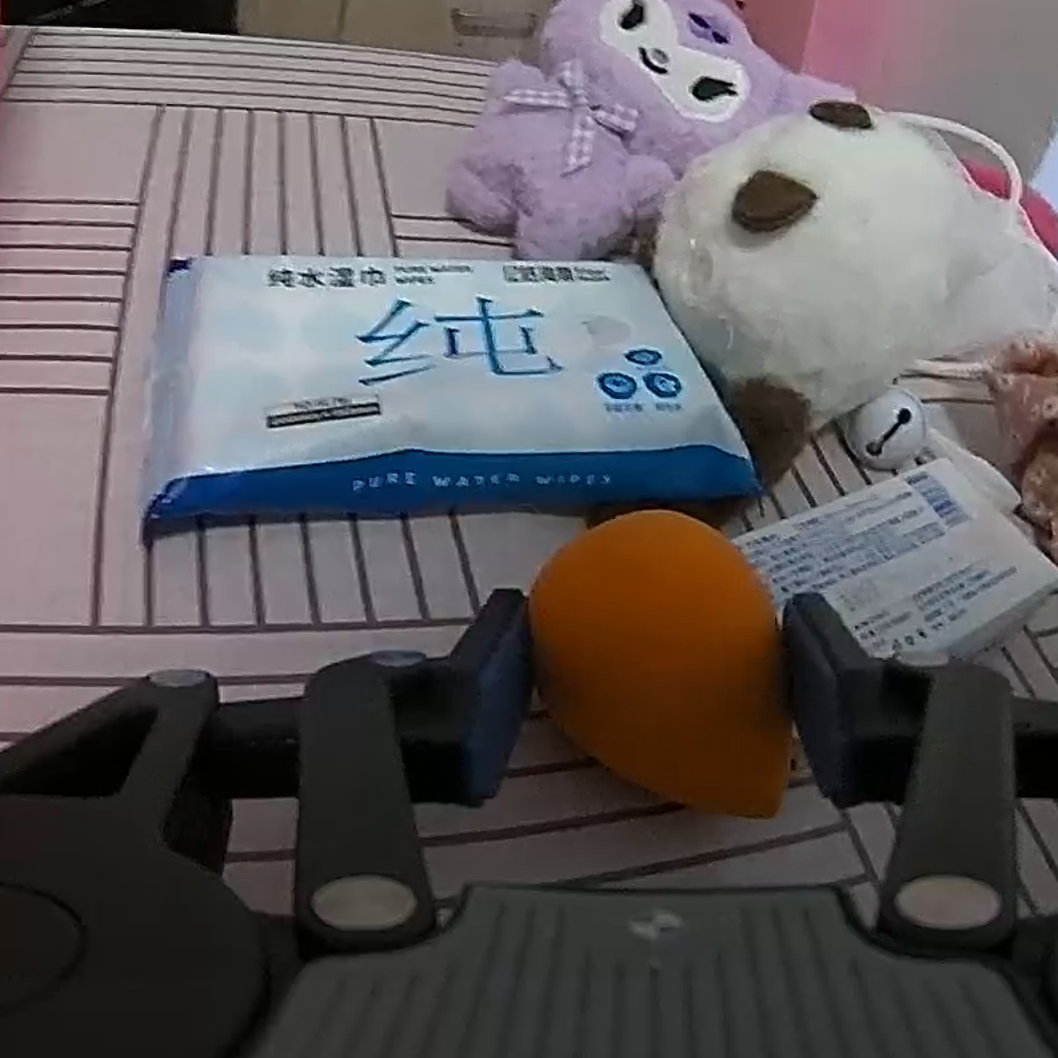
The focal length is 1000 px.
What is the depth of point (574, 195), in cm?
25.9
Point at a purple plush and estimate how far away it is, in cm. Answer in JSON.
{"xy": [647, 72], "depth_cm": 26.4}
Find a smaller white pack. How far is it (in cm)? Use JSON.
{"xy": [921, 567], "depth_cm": 20.2}
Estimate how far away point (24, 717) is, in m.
0.13
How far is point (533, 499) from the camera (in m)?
0.20
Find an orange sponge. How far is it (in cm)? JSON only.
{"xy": [654, 627], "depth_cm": 14.1}
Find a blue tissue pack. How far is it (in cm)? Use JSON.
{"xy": [314, 386], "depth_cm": 19.3}
